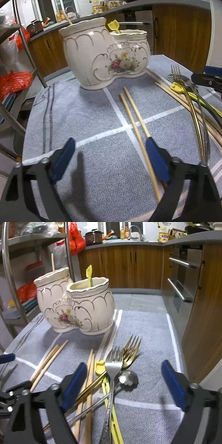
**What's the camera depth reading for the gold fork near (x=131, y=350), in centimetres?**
18.5 centimetres

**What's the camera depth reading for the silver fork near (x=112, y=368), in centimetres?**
14.5 centimetres

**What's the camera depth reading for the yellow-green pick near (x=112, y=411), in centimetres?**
11.2 centimetres

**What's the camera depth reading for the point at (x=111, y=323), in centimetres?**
23.7 centimetres

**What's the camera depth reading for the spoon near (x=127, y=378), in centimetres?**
14.0 centimetres

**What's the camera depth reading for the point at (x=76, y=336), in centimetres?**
23.8 centimetres

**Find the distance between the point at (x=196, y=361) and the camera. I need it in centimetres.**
43.4 centimetres

